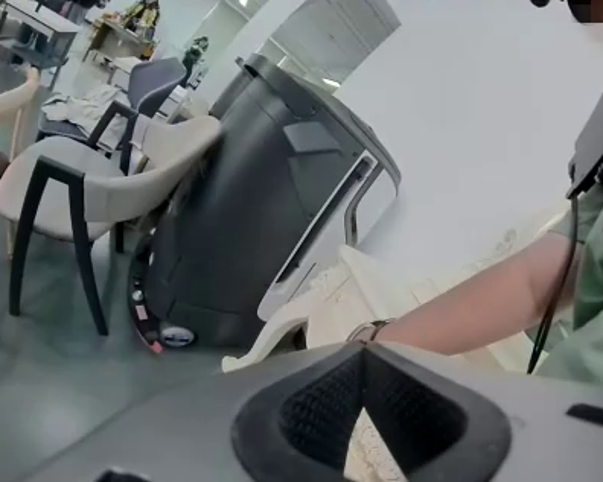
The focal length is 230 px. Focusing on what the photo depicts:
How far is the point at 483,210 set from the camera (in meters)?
0.703

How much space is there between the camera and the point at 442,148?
3.061ft

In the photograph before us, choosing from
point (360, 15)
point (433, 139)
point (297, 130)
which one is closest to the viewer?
point (297, 130)

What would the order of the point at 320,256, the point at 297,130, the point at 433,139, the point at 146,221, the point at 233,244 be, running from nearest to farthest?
the point at 297,130 < the point at 233,244 < the point at 320,256 < the point at 433,139 < the point at 146,221

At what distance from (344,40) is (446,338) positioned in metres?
4.113

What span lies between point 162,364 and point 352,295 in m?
0.812

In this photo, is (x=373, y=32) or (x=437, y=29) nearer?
(x=437, y=29)

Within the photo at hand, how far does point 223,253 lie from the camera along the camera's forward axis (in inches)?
28.72

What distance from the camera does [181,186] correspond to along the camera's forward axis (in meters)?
0.738

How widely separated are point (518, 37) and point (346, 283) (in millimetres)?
1734

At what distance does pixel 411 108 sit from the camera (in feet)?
3.873

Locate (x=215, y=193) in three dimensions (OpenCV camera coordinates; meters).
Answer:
(-0.240, -0.127, 0.637)

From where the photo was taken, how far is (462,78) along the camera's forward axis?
935 mm

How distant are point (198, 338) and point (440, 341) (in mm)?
952

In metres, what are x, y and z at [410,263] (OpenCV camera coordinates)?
(0.456, 0.103, 0.900)

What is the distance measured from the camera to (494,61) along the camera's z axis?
0.784m

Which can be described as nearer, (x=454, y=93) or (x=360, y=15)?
(x=454, y=93)

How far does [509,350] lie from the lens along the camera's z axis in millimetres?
498

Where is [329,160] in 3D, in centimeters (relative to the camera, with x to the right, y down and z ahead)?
(7.5, -23.2, 63.7)

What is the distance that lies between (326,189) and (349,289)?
0.311 metres

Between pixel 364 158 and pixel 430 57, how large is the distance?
4.525ft

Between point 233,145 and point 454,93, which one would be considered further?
point 454,93

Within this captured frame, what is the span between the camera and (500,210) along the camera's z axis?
64.8 centimetres
